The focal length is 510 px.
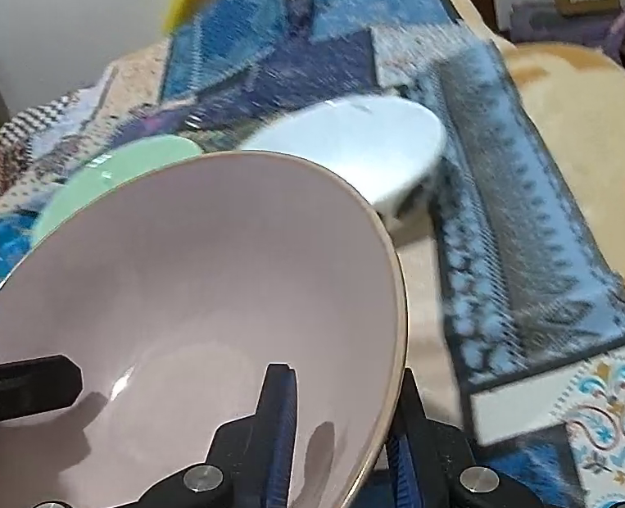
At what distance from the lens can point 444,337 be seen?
234 mm

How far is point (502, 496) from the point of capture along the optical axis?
0.228 ft

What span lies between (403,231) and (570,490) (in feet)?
0.58

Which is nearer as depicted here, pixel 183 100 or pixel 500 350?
pixel 500 350

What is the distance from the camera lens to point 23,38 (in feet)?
4.88

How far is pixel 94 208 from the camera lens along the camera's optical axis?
7.11 inches

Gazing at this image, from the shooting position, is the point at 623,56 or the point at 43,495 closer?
the point at 43,495

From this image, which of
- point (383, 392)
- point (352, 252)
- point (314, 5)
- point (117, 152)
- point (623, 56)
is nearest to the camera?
point (383, 392)

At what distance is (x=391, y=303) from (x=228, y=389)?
77 millimetres

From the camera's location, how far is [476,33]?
56.2 centimetres

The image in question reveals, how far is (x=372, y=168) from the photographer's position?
356 millimetres

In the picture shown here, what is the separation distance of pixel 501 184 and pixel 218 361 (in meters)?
0.22

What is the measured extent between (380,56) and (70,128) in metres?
0.55

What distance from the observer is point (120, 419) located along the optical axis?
0.554 feet

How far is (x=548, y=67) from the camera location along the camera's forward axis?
0.33m

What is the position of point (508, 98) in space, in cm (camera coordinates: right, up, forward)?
(13.8, 11.1, 32.9)

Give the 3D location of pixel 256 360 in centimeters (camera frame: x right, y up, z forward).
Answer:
(-1.8, -3.5, 16.4)

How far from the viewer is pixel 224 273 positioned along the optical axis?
0.18 meters

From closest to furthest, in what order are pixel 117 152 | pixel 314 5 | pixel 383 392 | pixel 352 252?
pixel 383 392
pixel 352 252
pixel 117 152
pixel 314 5

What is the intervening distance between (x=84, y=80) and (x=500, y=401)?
183.1 centimetres

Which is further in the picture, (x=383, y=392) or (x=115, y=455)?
(x=115, y=455)

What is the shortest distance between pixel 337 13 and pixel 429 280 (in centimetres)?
55.2

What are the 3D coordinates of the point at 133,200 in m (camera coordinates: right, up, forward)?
(-0.067, 0.020, 0.181)
